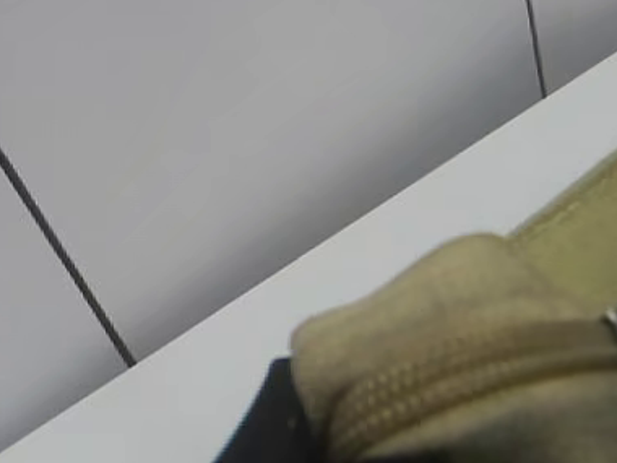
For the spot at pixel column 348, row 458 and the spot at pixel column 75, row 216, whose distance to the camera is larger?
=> The spot at pixel column 75, row 216.
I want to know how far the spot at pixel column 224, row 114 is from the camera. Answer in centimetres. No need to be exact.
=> 51cm.
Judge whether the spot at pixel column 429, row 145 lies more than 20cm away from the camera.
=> Yes.
